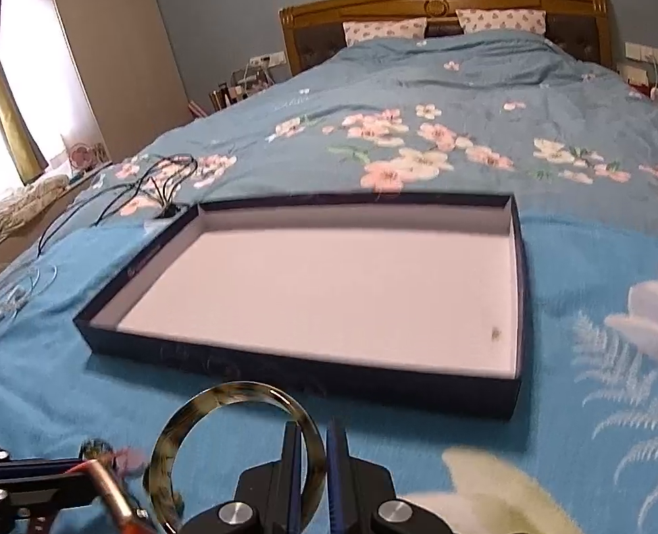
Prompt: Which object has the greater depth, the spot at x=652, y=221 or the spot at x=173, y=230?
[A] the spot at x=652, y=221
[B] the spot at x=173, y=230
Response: [A] the spot at x=652, y=221

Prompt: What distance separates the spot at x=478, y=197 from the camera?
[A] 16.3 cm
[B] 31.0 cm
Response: [B] 31.0 cm

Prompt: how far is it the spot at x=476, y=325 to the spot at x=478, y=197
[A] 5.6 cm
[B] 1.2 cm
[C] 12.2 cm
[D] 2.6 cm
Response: [C] 12.2 cm

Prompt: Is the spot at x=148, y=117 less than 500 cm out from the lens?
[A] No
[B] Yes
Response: [B] Yes

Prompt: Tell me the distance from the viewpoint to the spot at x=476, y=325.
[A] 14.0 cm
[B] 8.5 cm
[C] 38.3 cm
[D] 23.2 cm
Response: [D] 23.2 cm

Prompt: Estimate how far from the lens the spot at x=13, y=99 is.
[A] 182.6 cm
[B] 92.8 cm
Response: [A] 182.6 cm

